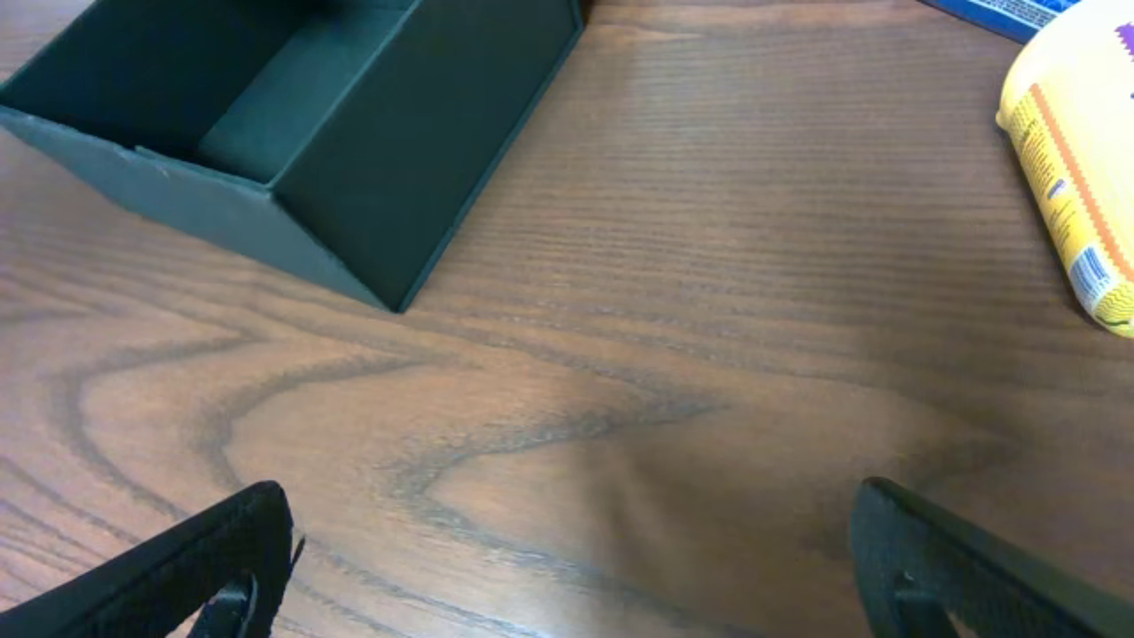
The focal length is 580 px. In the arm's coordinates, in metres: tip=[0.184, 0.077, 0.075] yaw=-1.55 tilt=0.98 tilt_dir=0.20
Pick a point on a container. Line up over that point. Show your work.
Container: pixel (1065, 116)
Where the gripper would land: (638, 581)
Offset right in the image ≈ 0.134 m
Offset up in the image ≈ 0.114 m
Image right, in the arm's axes = (cos(yaw), sin(yaw)) = (cos(-1.55), sin(-1.55)) = (0.021, -1.000)
Image up, in the arm's axes = (-sin(yaw), cos(yaw)) = (1.000, 0.021)
Move = offset right × image right + offset up × image up = 0.134 × (0.021, -1.000) + 0.114 × (1.000, 0.021) = (0.117, -0.132) m
New position = tip + move = (0.184, 0.077) + (0.117, -0.132) = (0.301, -0.055) m
Distance to move = √(0.117² + (-0.132)²) = 0.176 m
Lined up to begin with (within 0.02 m)? 0.176 ≥ 0.02, so no
